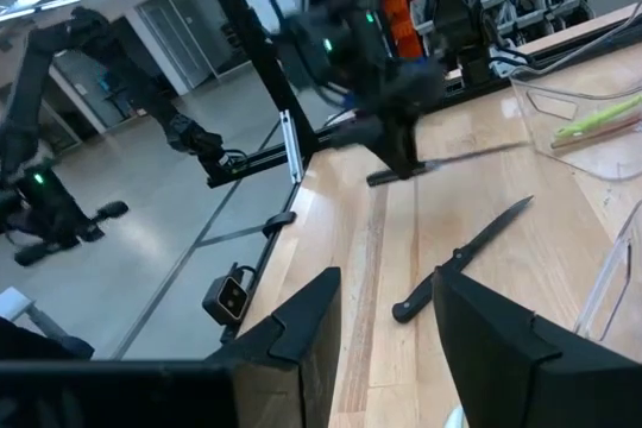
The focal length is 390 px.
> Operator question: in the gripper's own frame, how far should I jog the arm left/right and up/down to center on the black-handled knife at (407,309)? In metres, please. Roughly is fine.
The in-plane displacement from the gripper axis to the black-handled knife at (407,309) amounts to 0.05 m to the right and 0.16 m down.
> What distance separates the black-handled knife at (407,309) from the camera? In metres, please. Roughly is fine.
The distance from the camera to the black-handled knife at (407,309) is 0.38 m.
